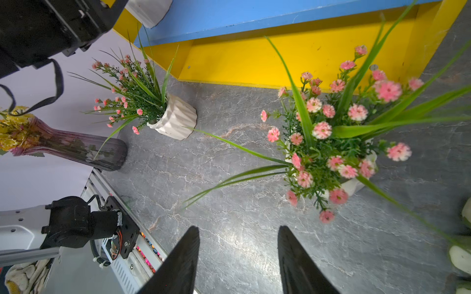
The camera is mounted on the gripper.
### Work out how far the gripper fingertips are from the white pot located at 179,117.
1. 199mm
2. 318mm
3. 125mm
4. 506mm
2.

### If the end effector travels 50mm straight along where it's pointed, does it stop short of the pink plant located at 399,152?
1. No
2. Yes
1.

### The pink plant located at 399,152 - up or down from the gripper axis in the wrist image?
1. down
2. up
2.

### Do we move right or left to line up with the pink plant located at 399,152?
1. left
2. right
2.

